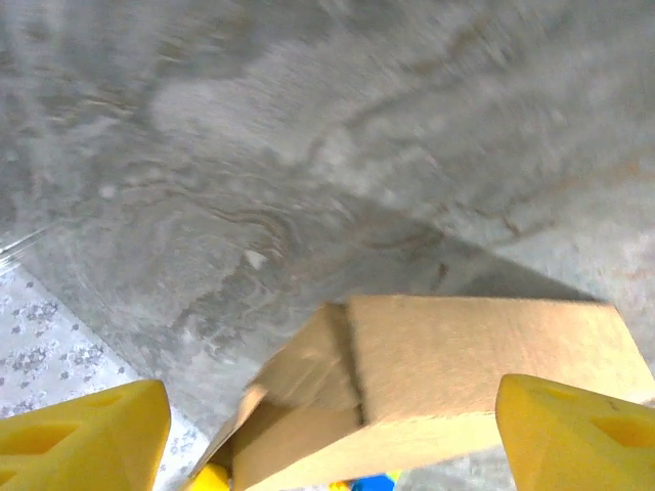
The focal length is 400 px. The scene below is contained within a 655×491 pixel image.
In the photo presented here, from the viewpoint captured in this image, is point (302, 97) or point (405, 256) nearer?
point (302, 97)

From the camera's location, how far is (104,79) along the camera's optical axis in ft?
0.937

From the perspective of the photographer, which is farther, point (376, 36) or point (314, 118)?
point (314, 118)

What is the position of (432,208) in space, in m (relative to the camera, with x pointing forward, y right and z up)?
(0.205, 0.053, 0.019)

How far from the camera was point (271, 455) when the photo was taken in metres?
0.187

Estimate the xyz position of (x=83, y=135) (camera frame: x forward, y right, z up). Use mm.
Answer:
(346, -215, 97)

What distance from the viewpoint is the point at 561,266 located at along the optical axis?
7.32 inches

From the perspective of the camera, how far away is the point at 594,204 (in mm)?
163

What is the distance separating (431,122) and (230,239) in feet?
0.629

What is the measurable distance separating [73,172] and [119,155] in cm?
10.1

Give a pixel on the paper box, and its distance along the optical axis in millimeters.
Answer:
(481, 368), 140 millimeters

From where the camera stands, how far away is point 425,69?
16.8cm

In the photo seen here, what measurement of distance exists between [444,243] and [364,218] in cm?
4.7

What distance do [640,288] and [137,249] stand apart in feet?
1.372

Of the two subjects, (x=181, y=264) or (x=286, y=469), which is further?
(x=181, y=264)

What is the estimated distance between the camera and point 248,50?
0.686 feet

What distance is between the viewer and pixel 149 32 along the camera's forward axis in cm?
23.8

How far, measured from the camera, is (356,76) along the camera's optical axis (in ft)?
0.610
